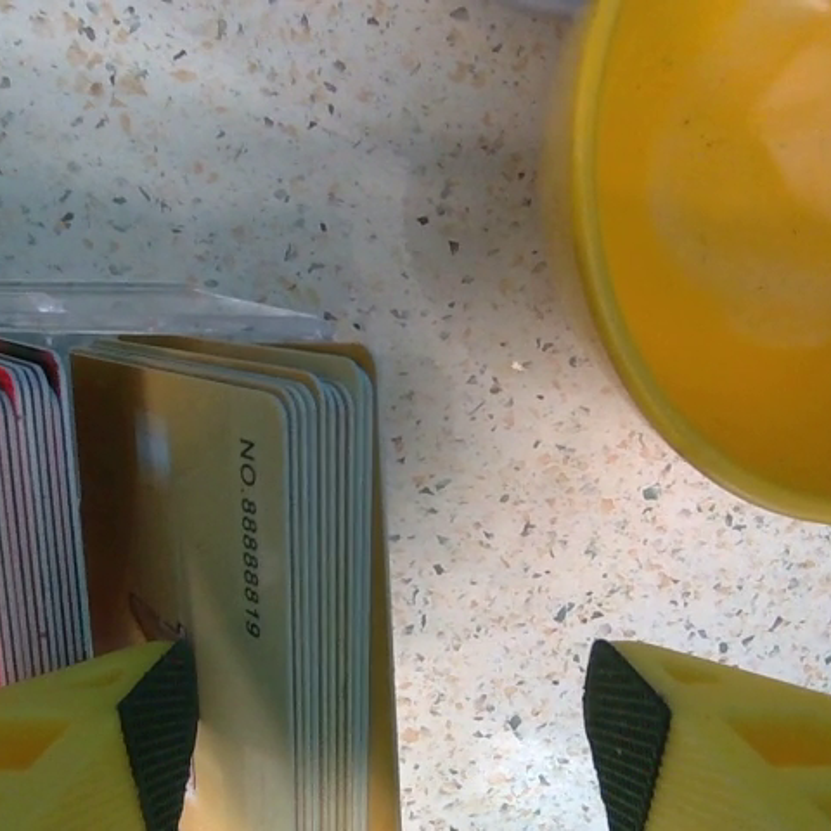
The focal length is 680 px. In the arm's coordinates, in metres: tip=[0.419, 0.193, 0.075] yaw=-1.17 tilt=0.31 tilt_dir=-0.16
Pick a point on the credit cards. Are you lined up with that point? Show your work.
Credit cards: at (241, 572)
Going straight down, the gripper lands at: (391, 674)
Error right in the image ≈ -0.018 m
Error up in the image ≈ 0.019 m
Image right, in the arm's axes = (cos(yaw), sin(yaw)) = (cos(-1.17), sin(-1.17)) = (0.390, -0.921)
Image up, in the arm's axes = (-sin(yaw), cos(yaw)) = (0.921, 0.390)
Move = error right * image right + error up * image up = -0.018 * (0.390, -0.921) + 0.019 * (0.921, 0.390) = (0.010, 0.024) m
New position = tip + move = (0.419, 0.193) + (0.010, 0.024) = (0.429, 0.217) m
Distance to move = sqrt(0.010^2 + 0.024^2) = 0.026 m
Lined up (within 0.02 m)? 0.026 >= 0.02, so no
